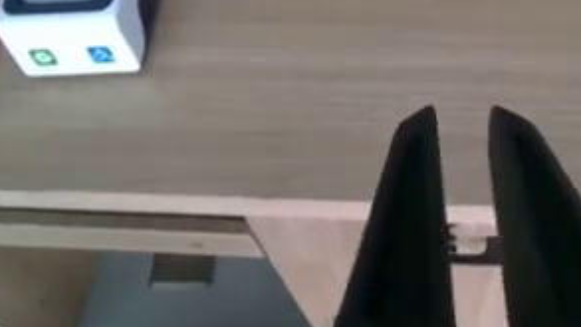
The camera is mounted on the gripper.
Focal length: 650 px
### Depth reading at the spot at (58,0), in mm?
513mm

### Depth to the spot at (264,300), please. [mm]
1147mm

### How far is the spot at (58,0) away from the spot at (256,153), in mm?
185mm

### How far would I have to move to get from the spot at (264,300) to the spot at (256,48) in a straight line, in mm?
694mm

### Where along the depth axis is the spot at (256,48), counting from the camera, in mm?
536mm

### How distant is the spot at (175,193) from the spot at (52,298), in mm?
774mm

